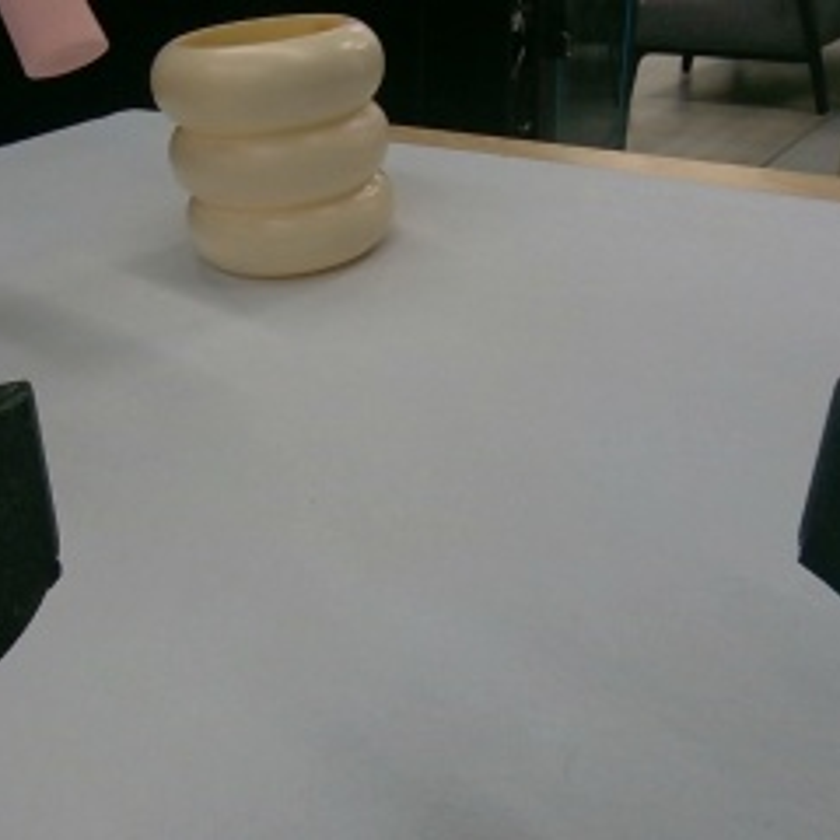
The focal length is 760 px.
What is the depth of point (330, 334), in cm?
30.6
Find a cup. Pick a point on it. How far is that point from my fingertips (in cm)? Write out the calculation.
Where the fingertips would meet: at (433, 464), depth ~ 11.2 cm
Cup: at (281, 148), depth ~ 31.9 cm
Forward = object depth - fingertip depth = 31.9 - 11.2 = 20.7 cm
Right of the fingertips ~ -4.7 cm
Down from the fingertips ~ -12.0 cm
Straight-line distance = sqrt(forward**2 + right**2 + down**2) = sqrt(20.7**2 + (-4.7)**2 + (-12.0)**2) = 24.4 cm
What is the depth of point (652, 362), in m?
0.27
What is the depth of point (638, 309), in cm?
29.9
